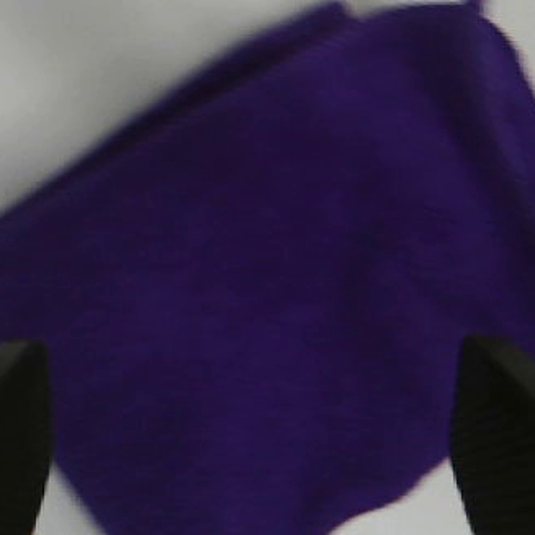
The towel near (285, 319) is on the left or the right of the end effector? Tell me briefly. Right, that's it.
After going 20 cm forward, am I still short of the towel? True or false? false
